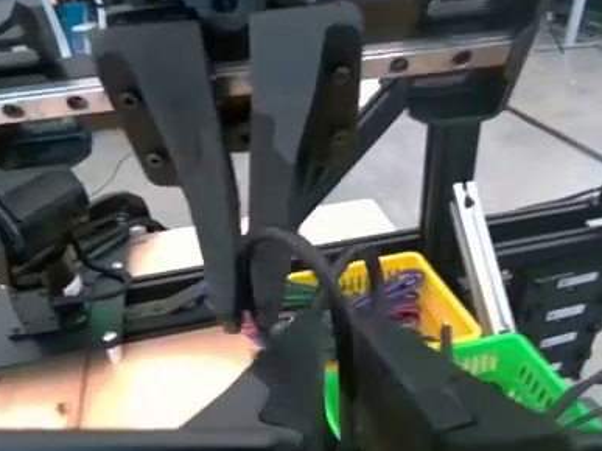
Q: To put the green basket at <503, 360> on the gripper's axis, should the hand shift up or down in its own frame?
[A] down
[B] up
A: [A]
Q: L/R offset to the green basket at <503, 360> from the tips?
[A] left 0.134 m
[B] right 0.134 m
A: [B]
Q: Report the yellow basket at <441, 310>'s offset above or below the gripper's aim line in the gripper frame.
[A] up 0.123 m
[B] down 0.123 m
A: [B]
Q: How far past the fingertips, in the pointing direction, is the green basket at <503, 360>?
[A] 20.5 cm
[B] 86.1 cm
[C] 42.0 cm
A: [A]
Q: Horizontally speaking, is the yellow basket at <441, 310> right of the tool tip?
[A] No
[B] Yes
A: [B]
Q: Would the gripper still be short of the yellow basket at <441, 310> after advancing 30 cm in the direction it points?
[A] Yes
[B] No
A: [B]
